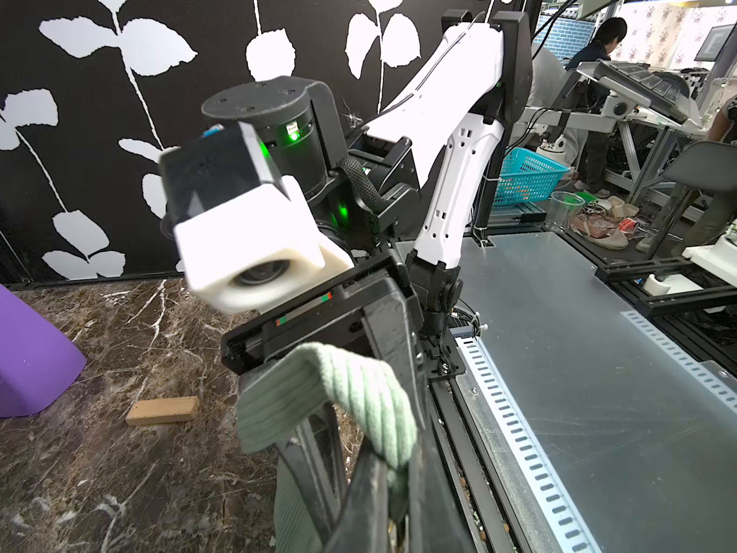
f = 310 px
To be in line with the wooden block at [172, 409], the fingertips should slide 29.2 centimeters to the left.
Looking down the gripper's axis, the fingertips are behind the wooden block at [172, 409] by 21.7 centimeters.
